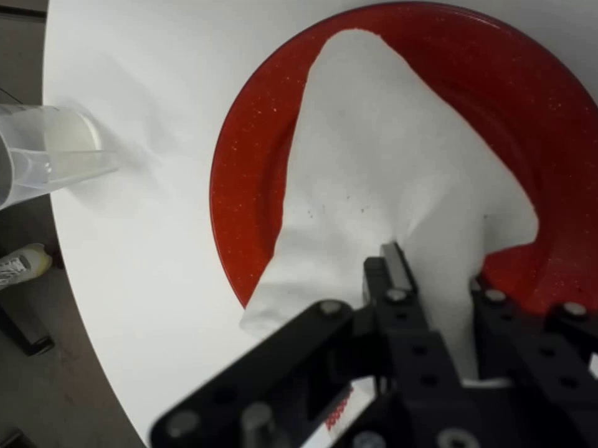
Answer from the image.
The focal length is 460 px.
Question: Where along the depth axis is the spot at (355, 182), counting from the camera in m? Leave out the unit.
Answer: 0.181

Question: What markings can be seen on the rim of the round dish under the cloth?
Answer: The rim has small pale speckles scattered over it.

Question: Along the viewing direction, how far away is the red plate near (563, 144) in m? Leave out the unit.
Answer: 0.242

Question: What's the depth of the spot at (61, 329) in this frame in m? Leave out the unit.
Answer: 1.818

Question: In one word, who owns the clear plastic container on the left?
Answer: Unknown

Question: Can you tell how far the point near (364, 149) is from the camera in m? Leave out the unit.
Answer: 0.178

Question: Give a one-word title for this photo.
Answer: Gripping

